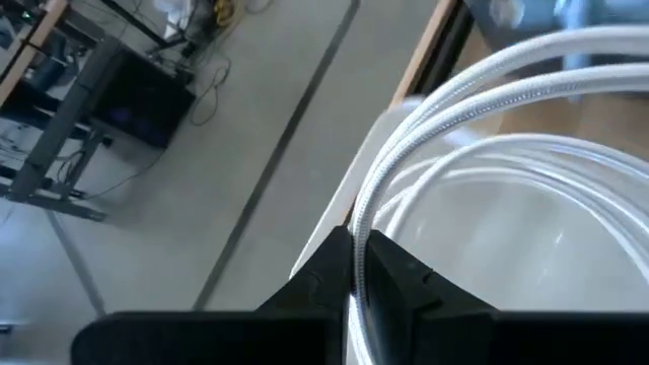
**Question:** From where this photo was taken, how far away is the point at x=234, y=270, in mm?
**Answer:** 1518 millimeters.

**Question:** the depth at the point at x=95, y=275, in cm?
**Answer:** 217.2 centimeters.

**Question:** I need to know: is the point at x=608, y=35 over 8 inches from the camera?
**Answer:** No.

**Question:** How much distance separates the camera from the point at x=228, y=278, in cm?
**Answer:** 151.7 centimeters.

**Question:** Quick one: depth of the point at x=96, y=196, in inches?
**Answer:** 102.9 inches.

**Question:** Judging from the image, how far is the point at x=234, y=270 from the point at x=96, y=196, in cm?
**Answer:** 182.4 centimeters.

